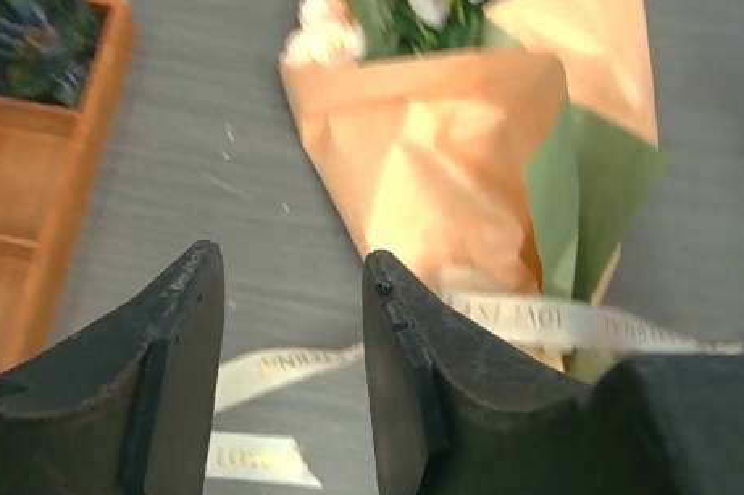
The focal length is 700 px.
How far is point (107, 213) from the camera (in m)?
0.458
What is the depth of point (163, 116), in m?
0.484
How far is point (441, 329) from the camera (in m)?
0.097
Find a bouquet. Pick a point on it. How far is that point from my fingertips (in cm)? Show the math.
Where the fingertips would meet: at (288, 265), depth ≈ 14.9 cm
Bouquet: at (468, 60), depth ≈ 40.2 cm
Forward = object depth − fingertip depth = 40.2 − 14.9 = 25.3 cm
Right of the fingertips ≈ 10.0 cm
Down from the fingertips ≈ -8.8 cm
Total distance = √(forward² + right² + down²) = √(25.3² + 10.0² + (-8.8)²) = 28.6 cm
